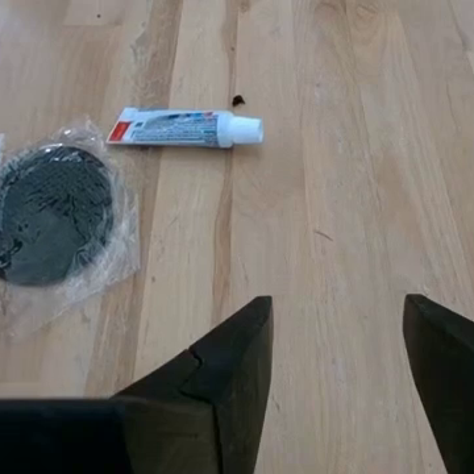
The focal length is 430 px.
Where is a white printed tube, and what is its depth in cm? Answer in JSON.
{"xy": [212, 129], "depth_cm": 27.2}
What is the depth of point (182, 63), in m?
0.328
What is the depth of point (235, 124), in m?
0.274
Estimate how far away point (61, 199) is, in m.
0.249
